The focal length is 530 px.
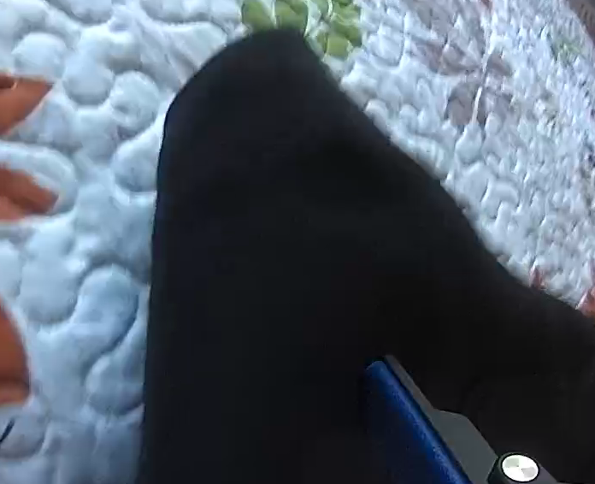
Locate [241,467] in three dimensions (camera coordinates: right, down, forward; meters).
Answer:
(-0.012, 0.057, 0.125)

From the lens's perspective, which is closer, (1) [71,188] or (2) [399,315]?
(1) [71,188]

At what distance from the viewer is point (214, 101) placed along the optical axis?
0.15 m

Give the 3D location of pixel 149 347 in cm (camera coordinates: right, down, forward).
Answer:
(-3.7, 2.7, 12.8)

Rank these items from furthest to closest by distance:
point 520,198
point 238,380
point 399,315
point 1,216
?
point 520,198 > point 399,315 > point 238,380 > point 1,216

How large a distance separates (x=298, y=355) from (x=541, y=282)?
0.27 metres

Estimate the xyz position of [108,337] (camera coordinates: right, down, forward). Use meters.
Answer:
(-0.047, 0.025, 0.126)

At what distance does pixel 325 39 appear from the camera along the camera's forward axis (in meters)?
0.23

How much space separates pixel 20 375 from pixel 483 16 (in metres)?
0.43

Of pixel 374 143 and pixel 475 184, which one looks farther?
pixel 475 184

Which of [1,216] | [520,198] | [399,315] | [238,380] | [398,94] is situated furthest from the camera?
[520,198]

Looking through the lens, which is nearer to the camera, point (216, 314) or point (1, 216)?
point (1, 216)

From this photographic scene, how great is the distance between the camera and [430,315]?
0.545 ft

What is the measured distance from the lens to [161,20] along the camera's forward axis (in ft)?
0.53

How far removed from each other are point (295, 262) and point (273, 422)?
45 mm

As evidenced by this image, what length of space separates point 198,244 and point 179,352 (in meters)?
0.03

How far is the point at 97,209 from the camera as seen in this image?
13.1cm

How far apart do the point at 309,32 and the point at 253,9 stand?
3.2 centimetres

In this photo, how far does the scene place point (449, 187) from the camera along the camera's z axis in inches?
10.73

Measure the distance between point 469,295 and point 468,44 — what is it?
234 mm

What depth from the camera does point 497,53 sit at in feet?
1.27

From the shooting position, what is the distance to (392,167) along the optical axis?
0.17m

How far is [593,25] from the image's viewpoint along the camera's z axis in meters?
0.75
